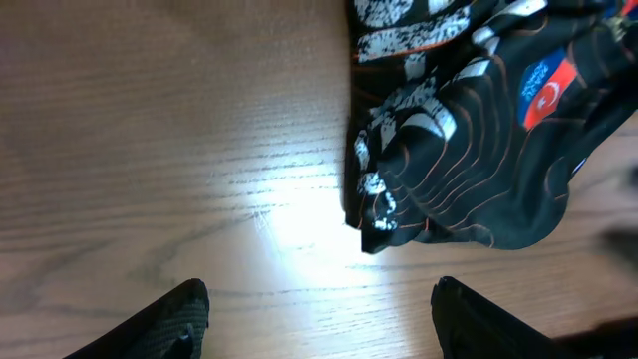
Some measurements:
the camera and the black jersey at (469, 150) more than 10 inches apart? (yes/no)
no
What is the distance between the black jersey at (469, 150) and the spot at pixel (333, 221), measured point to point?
4.2 inches
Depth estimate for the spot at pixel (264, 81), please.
7.0 inches
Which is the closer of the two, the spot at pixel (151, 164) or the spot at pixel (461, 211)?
the spot at pixel (461, 211)
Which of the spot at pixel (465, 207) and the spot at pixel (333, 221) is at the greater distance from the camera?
the spot at pixel (333, 221)
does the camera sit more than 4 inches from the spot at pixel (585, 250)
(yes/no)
yes
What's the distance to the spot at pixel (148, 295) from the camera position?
9.2 inches
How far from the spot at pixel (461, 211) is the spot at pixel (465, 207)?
0.1 inches
